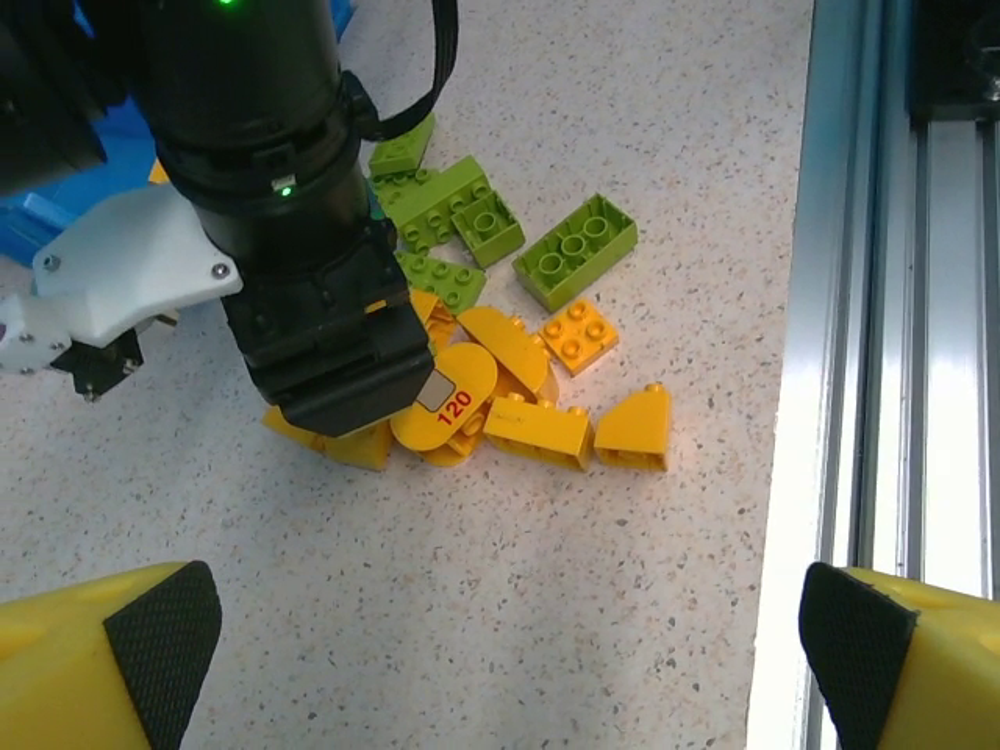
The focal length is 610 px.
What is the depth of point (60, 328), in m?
0.194
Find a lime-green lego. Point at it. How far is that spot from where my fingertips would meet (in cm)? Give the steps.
Where the fingertips would meet: pixel (508, 597), depth ≈ 9.3 cm
Lime-green lego: pixel (596, 235), depth ≈ 34.3 cm
Forward = object depth − fingertip depth = 34.3 − 9.3 = 25.0 cm
Right of the fingertips ≈ 5.3 cm
Down from the fingertips ≈ -11.3 cm
Total distance = √(forward² + right² + down²) = √(25.0² + 5.3² + (-11.3)²) = 27.9 cm
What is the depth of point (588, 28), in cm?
42.7
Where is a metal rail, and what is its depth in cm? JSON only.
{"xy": [886, 461], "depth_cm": 26.8}
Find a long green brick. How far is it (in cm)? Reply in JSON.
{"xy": [400, 155], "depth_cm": 39.7}
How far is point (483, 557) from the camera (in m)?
0.298
